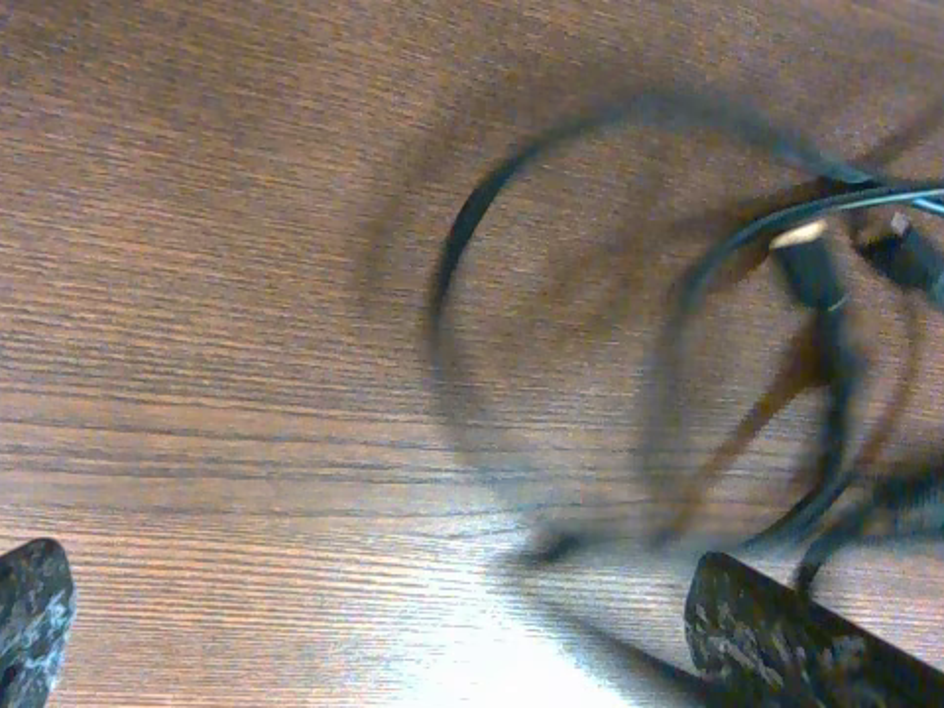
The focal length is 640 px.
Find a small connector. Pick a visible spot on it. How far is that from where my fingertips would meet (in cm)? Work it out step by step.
Where the fingertips would meet: pixel (386, 581), depth ≈ 9.5 cm
Small connector: pixel (799, 246), depth ≈ 20.0 cm
Ahead = object depth - fingertip depth = 20.0 - 9.5 = 10.5 cm
Right of the fingertips ≈ 12.9 cm
Down from the fingertips ≈ -6.8 cm
Total distance = √(ahead² + right² + down²) = √(10.5² + 12.9² + (-6.8)²) = 18.0 cm
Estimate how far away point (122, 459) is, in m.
0.163
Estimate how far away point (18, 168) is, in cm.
14.9
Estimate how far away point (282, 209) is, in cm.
16.4
